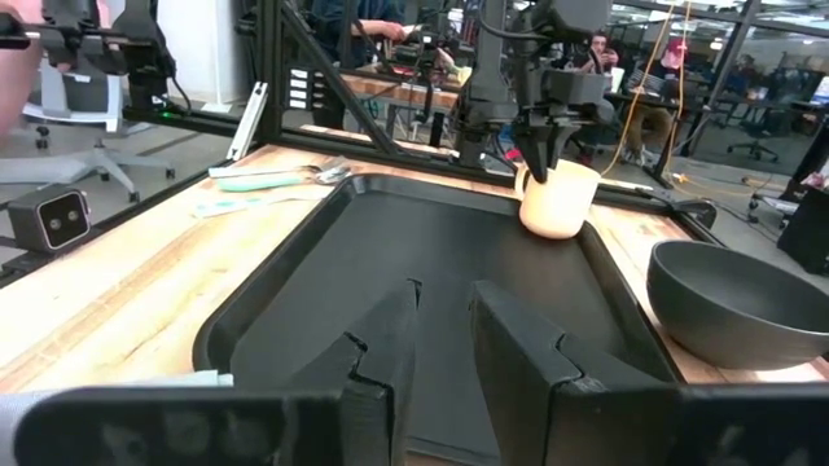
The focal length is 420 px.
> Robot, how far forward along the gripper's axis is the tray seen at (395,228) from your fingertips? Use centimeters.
About 40.0 cm.
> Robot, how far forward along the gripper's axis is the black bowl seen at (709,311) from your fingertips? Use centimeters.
About 19.8 cm.
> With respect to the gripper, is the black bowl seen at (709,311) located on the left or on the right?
Looks like right.
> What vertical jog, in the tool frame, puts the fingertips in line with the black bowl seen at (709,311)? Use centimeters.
It's 12.3 cm down in the gripper's frame.
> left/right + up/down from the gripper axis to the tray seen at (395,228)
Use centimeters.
It's 3.4 cm to the left and 12.7 cm down in the gripper's frame.
